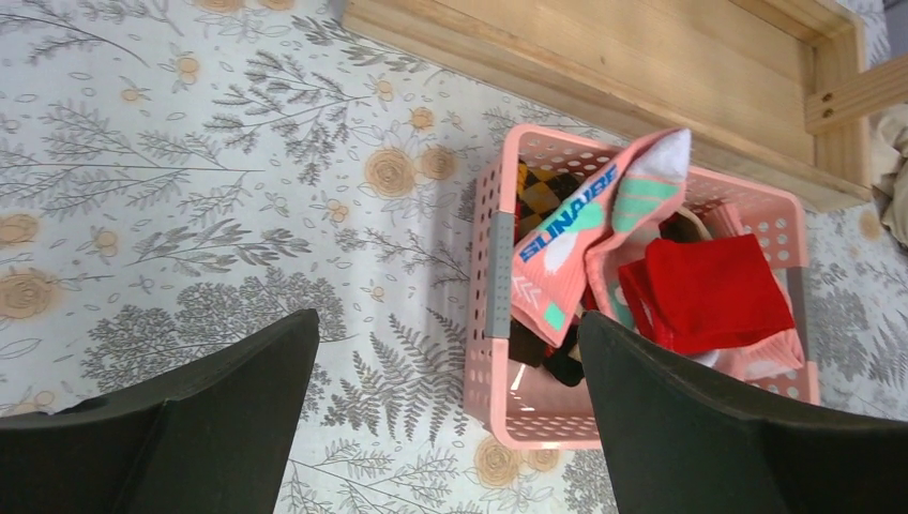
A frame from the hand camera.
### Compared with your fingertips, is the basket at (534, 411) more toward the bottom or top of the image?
Bottom.

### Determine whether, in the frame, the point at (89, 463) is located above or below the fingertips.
Below.

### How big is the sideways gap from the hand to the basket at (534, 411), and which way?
Right 64 millimeters.

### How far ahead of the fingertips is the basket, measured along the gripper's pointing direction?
Around 61 millimeters.

